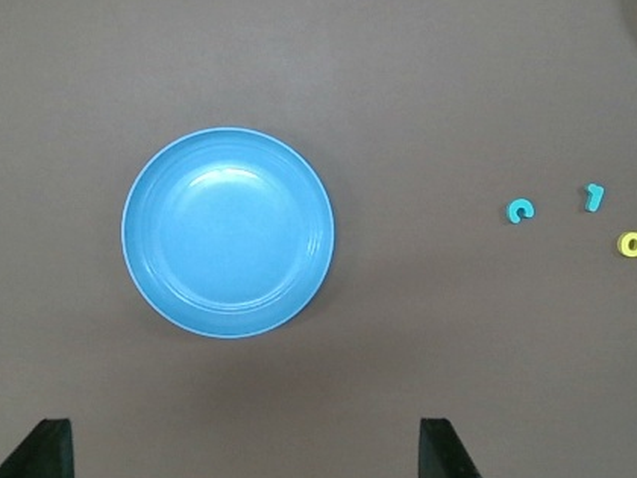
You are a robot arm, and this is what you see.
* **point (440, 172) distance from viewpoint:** 22.8 inches
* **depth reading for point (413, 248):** 23.1 inches
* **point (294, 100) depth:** 22.0 inches
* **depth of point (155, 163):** 21.1 inches
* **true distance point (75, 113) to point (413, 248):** 13.9 inches
